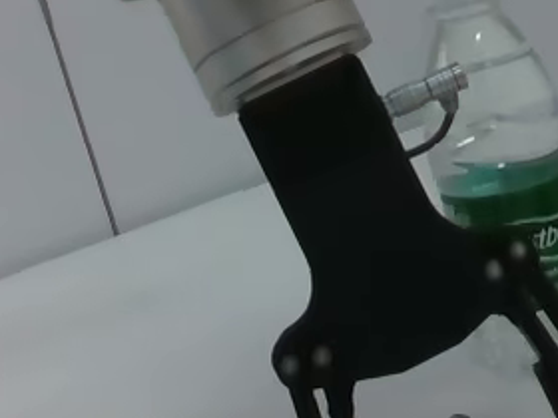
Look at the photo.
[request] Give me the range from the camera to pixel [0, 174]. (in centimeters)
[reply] 92 cm
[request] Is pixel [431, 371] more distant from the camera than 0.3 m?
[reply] Yes
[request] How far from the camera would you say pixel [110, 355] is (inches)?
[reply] 27 in
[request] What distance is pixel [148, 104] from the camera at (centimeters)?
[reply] 95 cm
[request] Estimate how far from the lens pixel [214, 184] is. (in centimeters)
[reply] 98 cm
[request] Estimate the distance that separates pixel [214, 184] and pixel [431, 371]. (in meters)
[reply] 0.46 m
